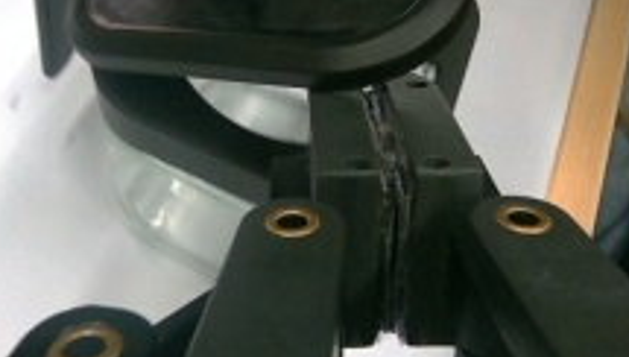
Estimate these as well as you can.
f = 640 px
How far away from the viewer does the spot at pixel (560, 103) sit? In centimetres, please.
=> The spot at pixel (560, 103) sits about 25.4 cm away.
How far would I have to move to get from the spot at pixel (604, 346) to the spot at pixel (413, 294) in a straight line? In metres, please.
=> That's roughly 0.032 m.
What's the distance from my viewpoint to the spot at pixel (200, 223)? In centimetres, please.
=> Maybe 19.8 cm.
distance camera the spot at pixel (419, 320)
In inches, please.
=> The depth is 3.5 in.
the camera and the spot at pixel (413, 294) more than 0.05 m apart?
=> yes
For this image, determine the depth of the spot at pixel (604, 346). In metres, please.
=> 0.058 m.
